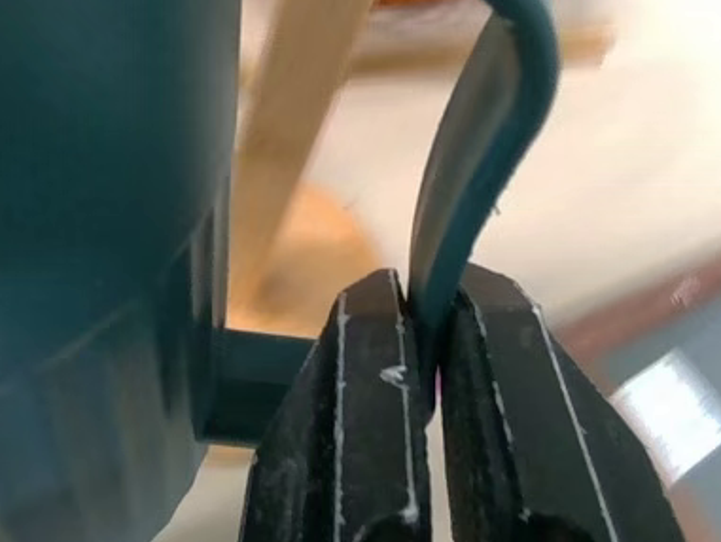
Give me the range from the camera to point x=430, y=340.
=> 8.4 cm.
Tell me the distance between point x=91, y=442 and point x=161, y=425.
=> 1.0 cm.
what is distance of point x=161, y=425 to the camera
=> 9.2 cm.
